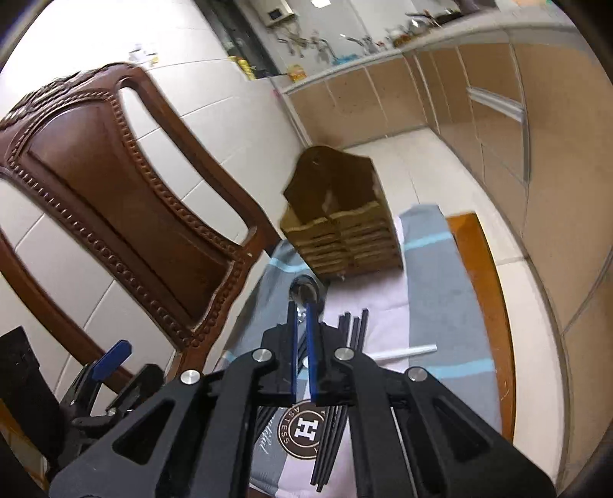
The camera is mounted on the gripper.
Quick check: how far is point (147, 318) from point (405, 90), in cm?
230.5 cm

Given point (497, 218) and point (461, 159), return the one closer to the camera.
point (497, 218)

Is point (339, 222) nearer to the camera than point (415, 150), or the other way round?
point (339, 222)

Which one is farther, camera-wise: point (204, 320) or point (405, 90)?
point (405, 90)

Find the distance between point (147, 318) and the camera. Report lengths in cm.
60.6 cm

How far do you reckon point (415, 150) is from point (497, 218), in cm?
97.5 cm

